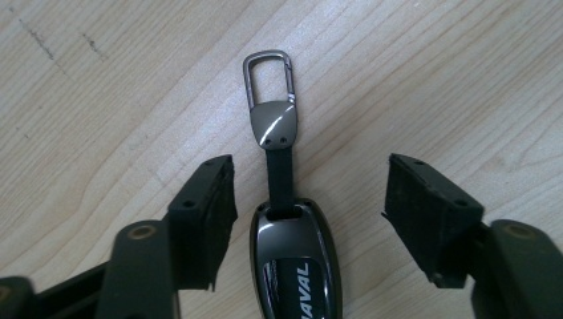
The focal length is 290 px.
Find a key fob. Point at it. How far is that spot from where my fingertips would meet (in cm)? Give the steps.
Where the fingertips would meet: at (306, 178), depth ~ 11.4 cm
Key fob: at (296, 270), depth ~ 13.5 cm
Ahead = object depth - fingertip depth = 13.5 - 11.4 = 2.1 cm
Right of the fingertips ~ -0.3 cm
Down from the fingertips ~ 4.4 cm
Straight-line distance = sqrt(ahead**2 + right**2 + down**2) = sqrt(2.1**2 + (-0.3)**2 + 4.4**2) = 4.9 cm
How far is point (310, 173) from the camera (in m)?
0.139
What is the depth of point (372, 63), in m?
0.125
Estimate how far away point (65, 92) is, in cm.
14.4
